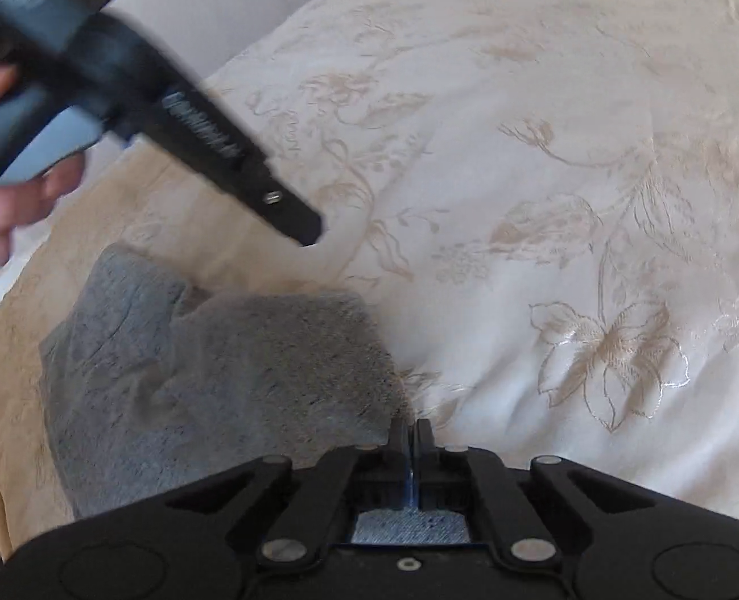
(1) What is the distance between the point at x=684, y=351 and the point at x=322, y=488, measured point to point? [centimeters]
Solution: about 14.9 centimeters
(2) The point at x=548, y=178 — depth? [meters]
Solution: about 0.203 meters
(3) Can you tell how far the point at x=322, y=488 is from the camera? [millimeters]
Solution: about 75 millimeters
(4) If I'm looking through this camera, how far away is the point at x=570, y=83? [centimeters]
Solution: about 23.9 centimeters
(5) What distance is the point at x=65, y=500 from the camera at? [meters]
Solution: about 0.194 meters
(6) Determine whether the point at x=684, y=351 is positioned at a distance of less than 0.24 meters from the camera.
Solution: yep
